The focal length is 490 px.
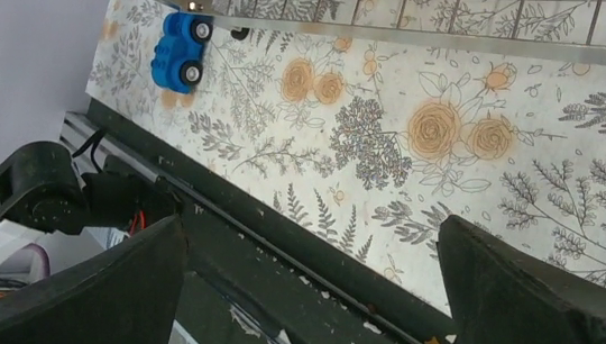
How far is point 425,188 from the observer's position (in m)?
0.33

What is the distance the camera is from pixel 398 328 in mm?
333

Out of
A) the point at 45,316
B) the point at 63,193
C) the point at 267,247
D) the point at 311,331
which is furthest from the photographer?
the point at 63,193

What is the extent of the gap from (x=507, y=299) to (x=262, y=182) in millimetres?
362

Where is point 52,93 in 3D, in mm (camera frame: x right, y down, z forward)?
(-402, -125, 781)

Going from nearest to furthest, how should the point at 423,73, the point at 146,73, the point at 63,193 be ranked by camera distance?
1. the point at 423,73
2. the point at 63,193
3. the point at 146,73

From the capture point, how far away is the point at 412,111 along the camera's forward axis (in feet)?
1.12

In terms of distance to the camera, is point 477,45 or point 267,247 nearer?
point 477,45

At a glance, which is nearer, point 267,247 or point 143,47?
point 267,247

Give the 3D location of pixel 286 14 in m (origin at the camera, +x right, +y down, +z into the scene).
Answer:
(-0.015, -0.147, 0.449)

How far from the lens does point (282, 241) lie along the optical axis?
1.390ft

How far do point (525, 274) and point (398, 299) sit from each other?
0.835 ft

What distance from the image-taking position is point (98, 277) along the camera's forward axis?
9.4cm

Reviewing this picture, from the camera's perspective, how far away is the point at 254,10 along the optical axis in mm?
481

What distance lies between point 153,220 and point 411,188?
0.33 m

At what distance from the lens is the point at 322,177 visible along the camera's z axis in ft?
1.30

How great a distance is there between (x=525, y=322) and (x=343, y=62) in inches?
12.91

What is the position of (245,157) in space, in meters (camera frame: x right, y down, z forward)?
(-0.055, -0.014, 0.467)

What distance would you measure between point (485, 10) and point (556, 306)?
0.28m

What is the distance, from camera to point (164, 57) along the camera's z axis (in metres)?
0.52

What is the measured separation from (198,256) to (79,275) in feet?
1.36

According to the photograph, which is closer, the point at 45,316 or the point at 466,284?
the point at 45,316

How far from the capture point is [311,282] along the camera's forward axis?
1.286ft
